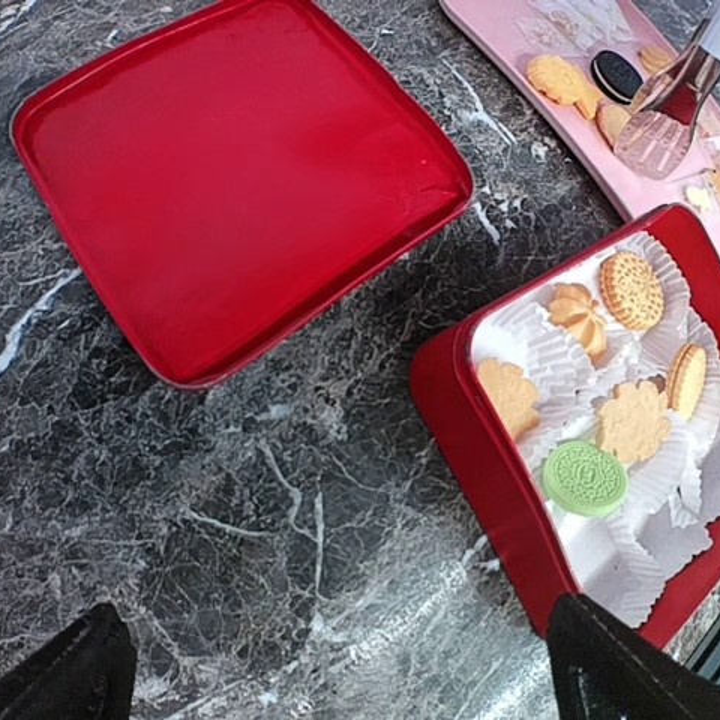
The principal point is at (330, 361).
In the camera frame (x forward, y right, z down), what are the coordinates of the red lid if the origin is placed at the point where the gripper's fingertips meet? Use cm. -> [14.4, -5.1, -14.8]
